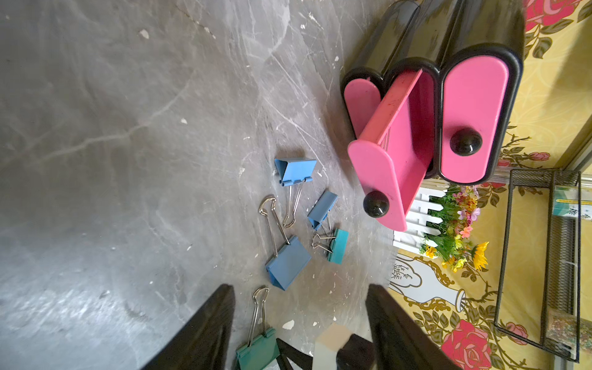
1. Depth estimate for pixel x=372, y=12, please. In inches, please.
13.6in
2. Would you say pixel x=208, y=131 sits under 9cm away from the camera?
no
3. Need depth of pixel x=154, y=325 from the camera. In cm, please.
15.1cm
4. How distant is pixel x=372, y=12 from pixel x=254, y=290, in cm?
43.0cm
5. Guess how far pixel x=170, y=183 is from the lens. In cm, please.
14.6cm
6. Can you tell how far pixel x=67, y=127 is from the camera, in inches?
4.2in
